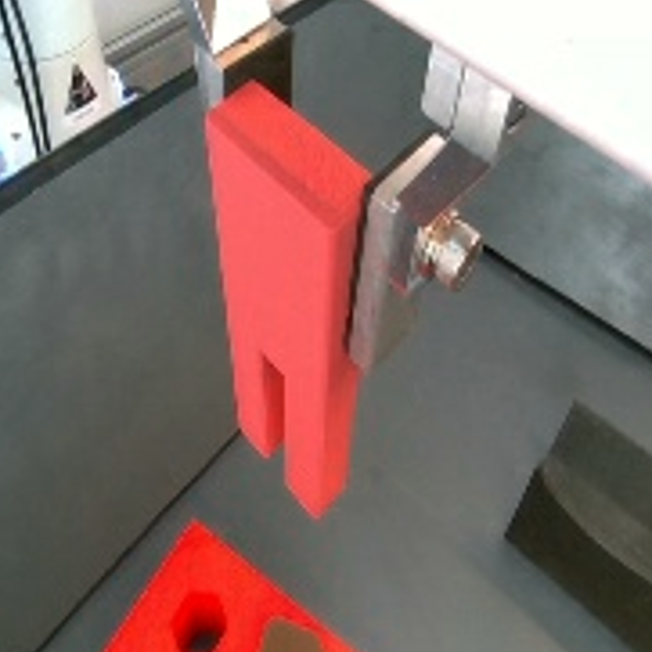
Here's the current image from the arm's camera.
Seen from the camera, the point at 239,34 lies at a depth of 5.4 in.
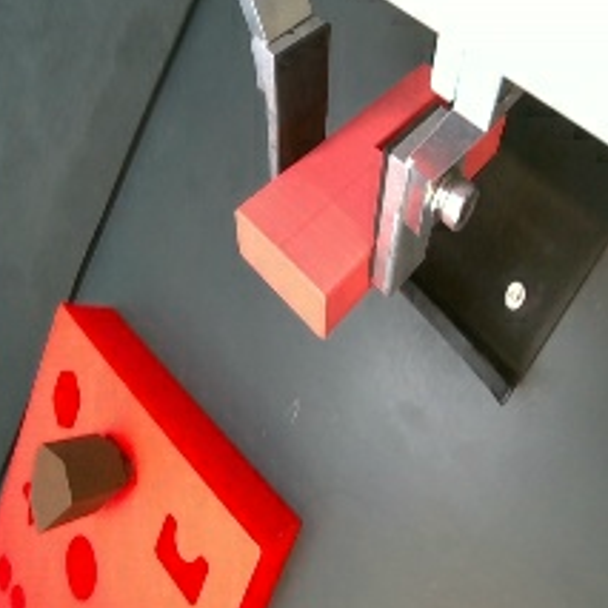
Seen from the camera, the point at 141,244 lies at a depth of 15.5 in.
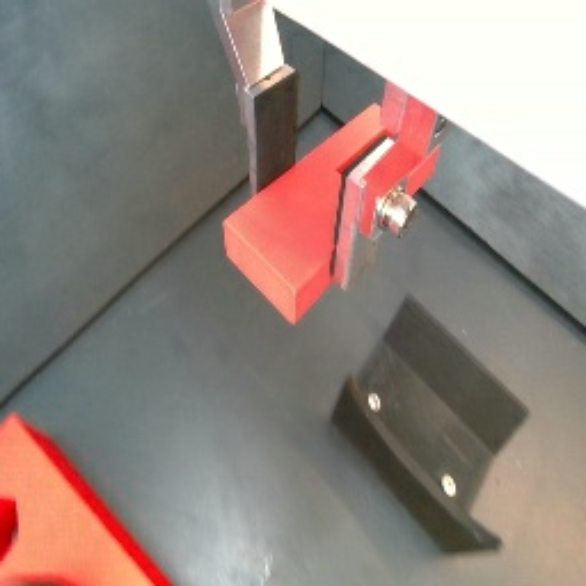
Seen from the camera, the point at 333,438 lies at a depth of 12.3 in.
